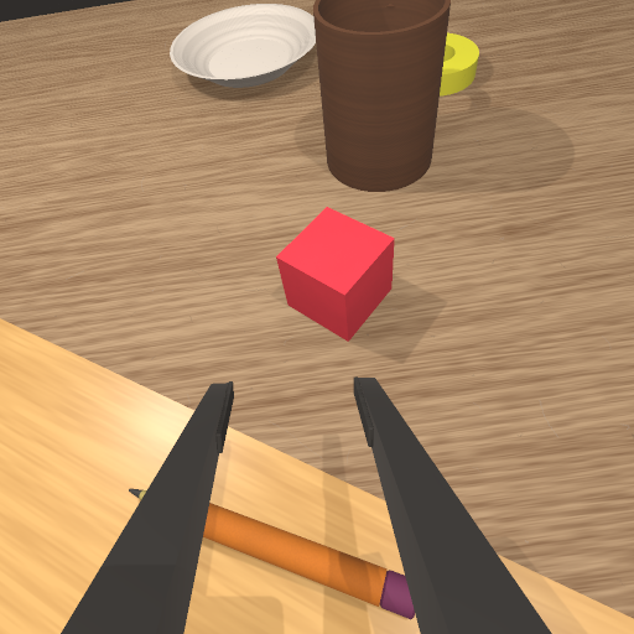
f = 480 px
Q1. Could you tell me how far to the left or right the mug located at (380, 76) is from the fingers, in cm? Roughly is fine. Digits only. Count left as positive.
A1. -5

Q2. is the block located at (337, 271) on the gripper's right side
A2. yes

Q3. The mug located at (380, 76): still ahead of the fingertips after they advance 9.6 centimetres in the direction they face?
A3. yes

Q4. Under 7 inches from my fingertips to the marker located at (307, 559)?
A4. yes

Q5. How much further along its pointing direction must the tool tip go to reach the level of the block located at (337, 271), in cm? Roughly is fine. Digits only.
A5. 8

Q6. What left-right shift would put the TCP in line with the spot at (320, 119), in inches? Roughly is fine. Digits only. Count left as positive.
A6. -1

